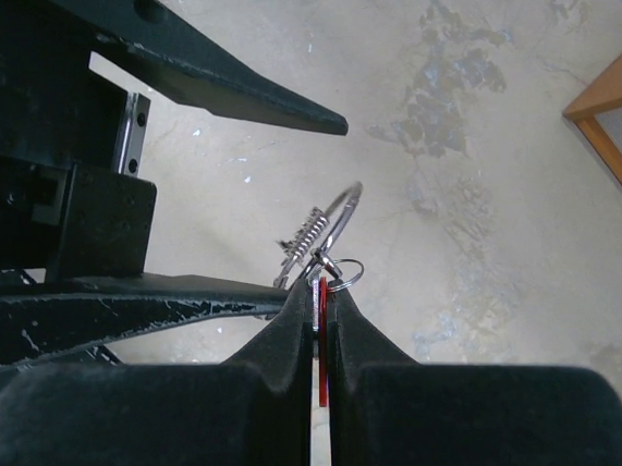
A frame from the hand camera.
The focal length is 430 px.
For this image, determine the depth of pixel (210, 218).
Approx. 46.1 centimetres

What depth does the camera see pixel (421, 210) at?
Approx. 48.3 centimetres

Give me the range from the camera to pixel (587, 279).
Approx. 50.7 centimetres

